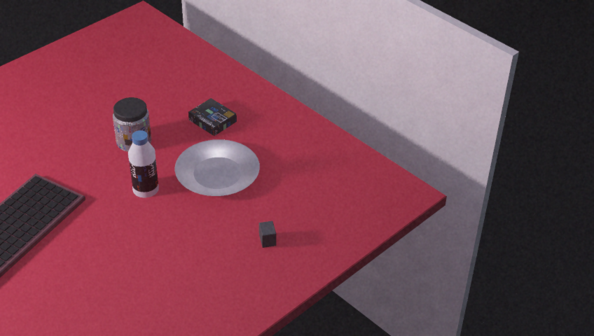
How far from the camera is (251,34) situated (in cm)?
246.9

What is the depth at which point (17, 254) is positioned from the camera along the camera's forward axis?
183.2 centimetres

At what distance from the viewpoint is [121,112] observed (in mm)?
2020

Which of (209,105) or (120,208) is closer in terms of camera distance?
(120,208)

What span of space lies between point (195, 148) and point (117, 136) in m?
0.166

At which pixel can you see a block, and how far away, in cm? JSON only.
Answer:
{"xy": [267, 234], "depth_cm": 185.4}

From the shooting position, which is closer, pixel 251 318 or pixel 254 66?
pixel 251 318

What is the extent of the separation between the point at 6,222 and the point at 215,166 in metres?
0.434

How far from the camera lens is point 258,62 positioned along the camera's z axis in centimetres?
250.5

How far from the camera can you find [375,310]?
8.704 ft

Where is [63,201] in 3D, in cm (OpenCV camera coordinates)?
(-46.4, 6.6, 193.7)

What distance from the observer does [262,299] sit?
5.836 ft

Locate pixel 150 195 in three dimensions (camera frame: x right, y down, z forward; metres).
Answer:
(-0.297, 0.056, 1.973)

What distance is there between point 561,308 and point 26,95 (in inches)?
61.40

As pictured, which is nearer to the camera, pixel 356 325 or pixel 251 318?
pixel 251 318

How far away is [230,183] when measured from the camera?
2.004m

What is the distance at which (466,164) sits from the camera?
2.105 m

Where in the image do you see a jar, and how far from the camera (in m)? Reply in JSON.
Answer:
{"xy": [130, 121], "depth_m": 2.016}

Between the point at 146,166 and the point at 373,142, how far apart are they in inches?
24.44
